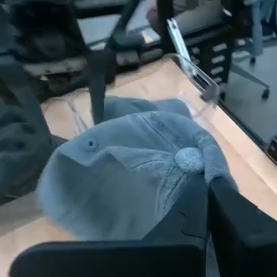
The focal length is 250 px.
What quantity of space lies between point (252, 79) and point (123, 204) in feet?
5.961

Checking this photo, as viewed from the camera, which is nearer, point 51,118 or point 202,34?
point 51,118

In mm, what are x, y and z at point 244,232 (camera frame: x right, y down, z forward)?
(26, 23, 57)

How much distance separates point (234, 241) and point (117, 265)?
3.9cm

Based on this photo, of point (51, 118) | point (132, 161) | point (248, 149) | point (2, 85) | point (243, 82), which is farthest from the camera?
point (243, 82)

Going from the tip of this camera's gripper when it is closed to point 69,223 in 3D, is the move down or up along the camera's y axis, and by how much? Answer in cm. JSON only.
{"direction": "down", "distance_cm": 2.7}

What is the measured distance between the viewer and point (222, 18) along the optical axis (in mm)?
762

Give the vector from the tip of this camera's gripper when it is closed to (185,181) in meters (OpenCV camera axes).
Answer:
(-0.007, -0.001, 0.004)

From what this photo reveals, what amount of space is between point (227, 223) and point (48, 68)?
243 mm

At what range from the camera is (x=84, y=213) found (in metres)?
0.146

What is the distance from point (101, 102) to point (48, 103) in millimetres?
452

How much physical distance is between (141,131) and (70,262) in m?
0.103

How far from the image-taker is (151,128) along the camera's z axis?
0.136 meters

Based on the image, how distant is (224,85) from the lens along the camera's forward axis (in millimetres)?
881

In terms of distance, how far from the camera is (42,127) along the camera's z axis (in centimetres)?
23.6

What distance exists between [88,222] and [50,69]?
17.5cm

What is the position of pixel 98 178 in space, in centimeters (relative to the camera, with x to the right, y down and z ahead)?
(-2.1, 2.2, 14.3)

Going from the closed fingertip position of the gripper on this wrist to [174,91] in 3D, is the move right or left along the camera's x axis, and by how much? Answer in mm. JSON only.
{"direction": "right", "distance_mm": 63}

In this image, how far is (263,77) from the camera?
174.5 cm

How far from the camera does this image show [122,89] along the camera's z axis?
25.68 inches

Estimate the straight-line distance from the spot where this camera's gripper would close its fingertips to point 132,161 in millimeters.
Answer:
40

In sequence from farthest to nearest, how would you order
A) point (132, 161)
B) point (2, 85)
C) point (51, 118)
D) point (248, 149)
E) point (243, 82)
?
point (243, 82)
point (51, 118)
point (248, 149)
point (2, 85)
point (132, 161)

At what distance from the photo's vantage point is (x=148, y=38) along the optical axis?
79.3 centimetres

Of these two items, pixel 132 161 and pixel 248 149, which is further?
pixel 248 149

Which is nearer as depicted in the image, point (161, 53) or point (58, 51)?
point (58, 51)

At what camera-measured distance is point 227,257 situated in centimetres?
7.0

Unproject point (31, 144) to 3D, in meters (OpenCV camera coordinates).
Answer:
(-0.153, 0.009, 0.392)
